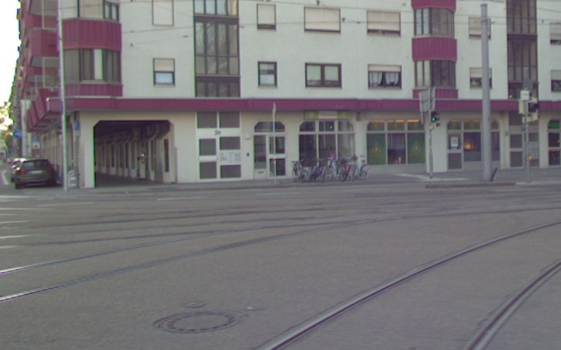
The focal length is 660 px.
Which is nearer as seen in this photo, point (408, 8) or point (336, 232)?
point (336, 232)

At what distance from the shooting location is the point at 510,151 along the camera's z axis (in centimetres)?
3622

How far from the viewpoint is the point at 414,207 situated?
49.8 ft

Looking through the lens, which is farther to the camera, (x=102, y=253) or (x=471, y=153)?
(x=471, y=153)

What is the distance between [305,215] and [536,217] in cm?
484

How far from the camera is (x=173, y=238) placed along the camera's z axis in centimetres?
1145

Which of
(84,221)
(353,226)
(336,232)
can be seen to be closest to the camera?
(336,232)

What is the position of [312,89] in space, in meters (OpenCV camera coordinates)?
(1.65, -4.20, 33.19)

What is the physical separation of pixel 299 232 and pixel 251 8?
22.6m

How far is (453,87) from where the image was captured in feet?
114

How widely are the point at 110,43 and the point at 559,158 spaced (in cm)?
2708

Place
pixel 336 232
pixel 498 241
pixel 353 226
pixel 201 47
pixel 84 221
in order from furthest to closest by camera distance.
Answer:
pixel 201 47 > pixel 84 221 > pixel 353 226 > pixel 336 232 > pixel 498 241

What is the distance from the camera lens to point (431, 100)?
30.8 metres

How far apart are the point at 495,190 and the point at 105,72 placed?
62.1ft

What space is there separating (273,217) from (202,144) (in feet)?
59.7

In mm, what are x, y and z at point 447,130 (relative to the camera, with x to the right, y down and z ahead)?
(9152, -2329, 35313)

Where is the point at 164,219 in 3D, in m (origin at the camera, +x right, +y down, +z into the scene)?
(-2.43, 0.90, 14.66)

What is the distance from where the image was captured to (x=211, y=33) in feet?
111

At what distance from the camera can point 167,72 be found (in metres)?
31.9

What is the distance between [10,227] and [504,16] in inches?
1164

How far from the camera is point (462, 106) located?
35.3 meters

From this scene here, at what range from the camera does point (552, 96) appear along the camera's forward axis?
117ft

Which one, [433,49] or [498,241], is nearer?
[498,241]
